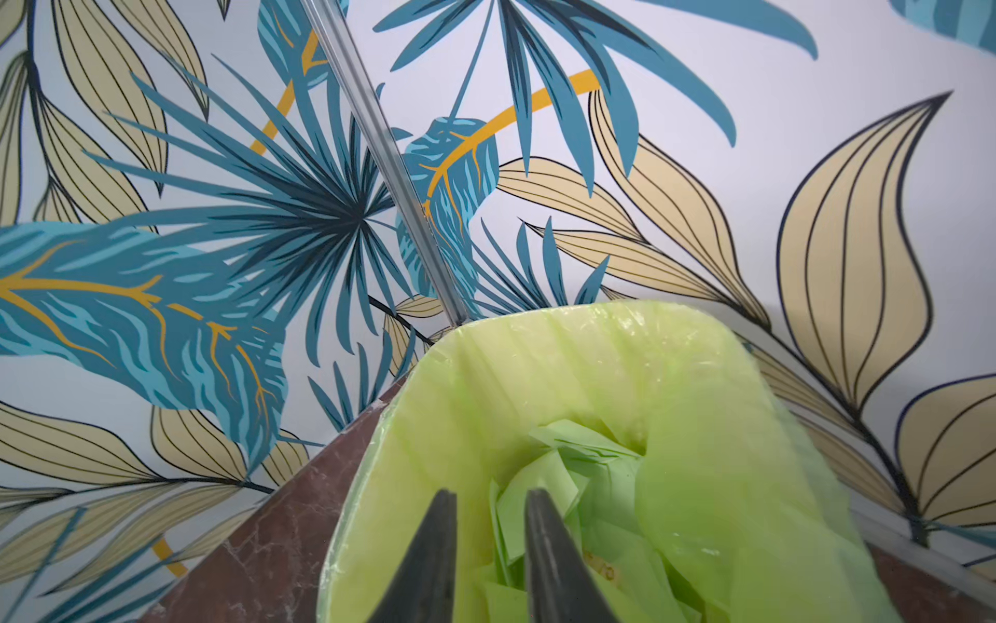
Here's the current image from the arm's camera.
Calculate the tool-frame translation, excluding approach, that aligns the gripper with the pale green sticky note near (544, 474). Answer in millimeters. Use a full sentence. The alignment correction needed for the pale green sticky note near (544, 474) in the tool frame is 47 mm to the right and 175 mm down.
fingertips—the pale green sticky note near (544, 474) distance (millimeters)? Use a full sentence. The pale green sticky note near (544, 474) lies roughly 238 mm from the fingertips.
